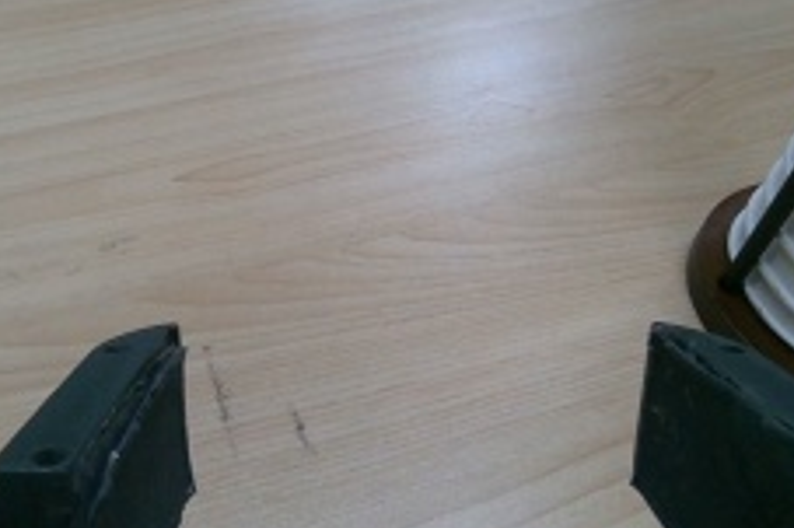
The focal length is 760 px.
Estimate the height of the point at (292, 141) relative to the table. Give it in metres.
0.000m.
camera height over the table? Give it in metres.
0.202m.
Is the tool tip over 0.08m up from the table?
Yes.
